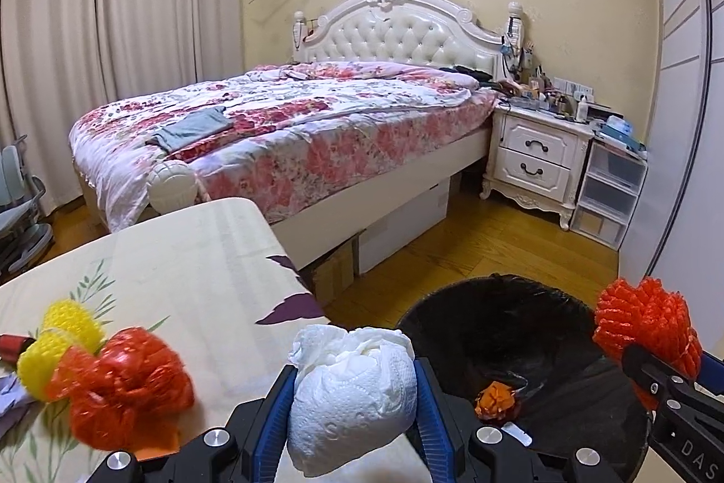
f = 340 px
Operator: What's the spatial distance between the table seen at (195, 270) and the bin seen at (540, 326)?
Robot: roughly 14.7in
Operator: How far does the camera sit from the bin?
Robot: roughly 14.2in
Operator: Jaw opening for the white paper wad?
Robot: roughly 1.5in
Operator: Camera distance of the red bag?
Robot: roughly 5.1in
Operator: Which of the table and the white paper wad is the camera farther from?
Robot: the table
